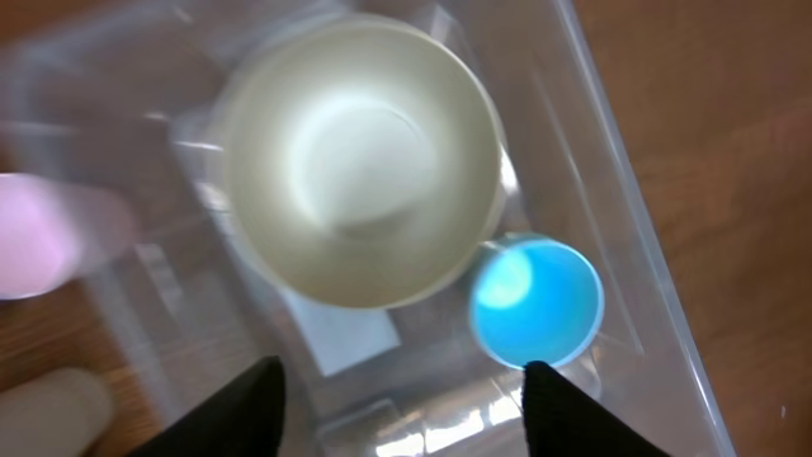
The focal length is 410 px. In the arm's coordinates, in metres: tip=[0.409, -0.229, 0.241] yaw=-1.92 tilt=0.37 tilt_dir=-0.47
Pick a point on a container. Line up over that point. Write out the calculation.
Container: pixel (114, 81)
Where the gripper would land: (393, 252)
Offset right in the picture ≈ -0.221 m
Offset up in the picture ≈ 0.128 m
Picture right, in the arm's axes = (cos(yaw), sin(yaw)) = (cos(-1.92), sin(-1.92)) = (-0.342, -0.940)
Picture up, in the arm's axes = (-sin(yaw), cos(yaw)) = (0.940, -0.342)
Move = offset right · picture right + offset up · picture up = -0.221 · (-0.342, -0.940) + 0.128 · (0.940, -0.342) = (0.196, 0.164) m
Target = tip + move = (0.409, -0.229) + (0.196, 0.164) = (0.605, -0.065) m
Distance to move = √(0.196² + 0.164²) = 0.256 m
Already lined up (within 0.02 m)? 0.256 ≥ 0.02, so no
